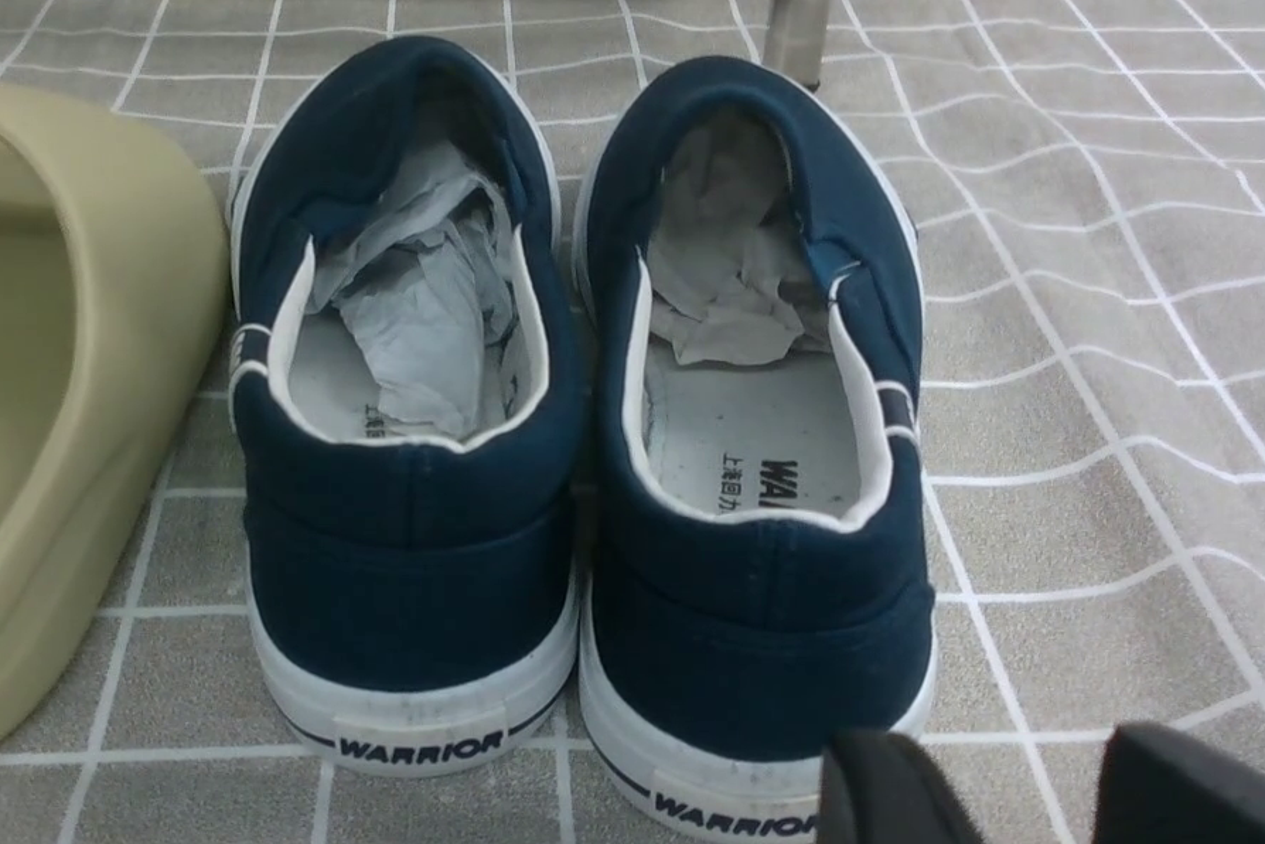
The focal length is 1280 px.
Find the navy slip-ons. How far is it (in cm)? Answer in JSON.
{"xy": [409, 562], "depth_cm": 23.7}
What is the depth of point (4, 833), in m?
0.12
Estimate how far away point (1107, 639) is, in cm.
30.0
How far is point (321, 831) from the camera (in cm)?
27.3
